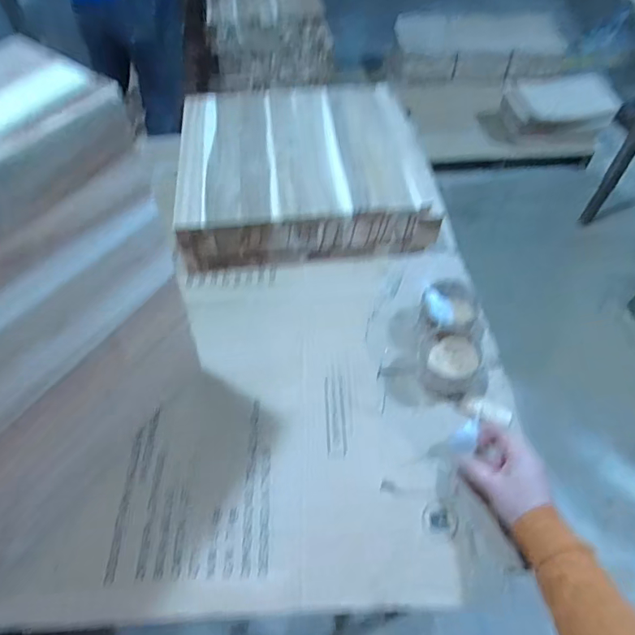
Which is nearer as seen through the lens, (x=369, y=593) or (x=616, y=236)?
(x=369, y=593)

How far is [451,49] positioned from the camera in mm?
2319

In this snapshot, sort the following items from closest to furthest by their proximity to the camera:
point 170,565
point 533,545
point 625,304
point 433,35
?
1. point 533,545
2. point 170,565
3. point 625,304
4. point 433,35

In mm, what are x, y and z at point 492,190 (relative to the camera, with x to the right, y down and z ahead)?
(767, -557, 2024)

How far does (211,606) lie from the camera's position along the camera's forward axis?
18.99 inches

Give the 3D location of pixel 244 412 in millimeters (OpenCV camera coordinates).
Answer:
(-96, 124, 605)

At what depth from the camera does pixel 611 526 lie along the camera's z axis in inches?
50.67

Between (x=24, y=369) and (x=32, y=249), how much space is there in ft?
0.362

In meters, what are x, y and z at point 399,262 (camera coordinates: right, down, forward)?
(0.137, -0.092, 0.774)

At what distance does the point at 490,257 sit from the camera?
196.3 centimetres

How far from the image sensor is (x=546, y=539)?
44.6cm

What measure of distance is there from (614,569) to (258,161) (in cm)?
139.7

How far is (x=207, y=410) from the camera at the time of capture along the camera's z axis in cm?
60.4

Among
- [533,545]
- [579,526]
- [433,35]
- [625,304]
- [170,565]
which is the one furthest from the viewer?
[433,35]

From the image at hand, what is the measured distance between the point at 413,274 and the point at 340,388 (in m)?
0.250

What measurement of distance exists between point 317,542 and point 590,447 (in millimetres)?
1216

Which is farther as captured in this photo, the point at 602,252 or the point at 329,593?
the point at 602,252

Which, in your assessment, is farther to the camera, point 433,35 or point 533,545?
point 433,35

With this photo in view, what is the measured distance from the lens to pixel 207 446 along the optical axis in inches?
22.68

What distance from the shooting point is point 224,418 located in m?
0.598

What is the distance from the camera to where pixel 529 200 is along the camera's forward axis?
1.981m

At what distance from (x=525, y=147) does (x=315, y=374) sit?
6.414ft

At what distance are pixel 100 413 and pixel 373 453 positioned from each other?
0.318 metres
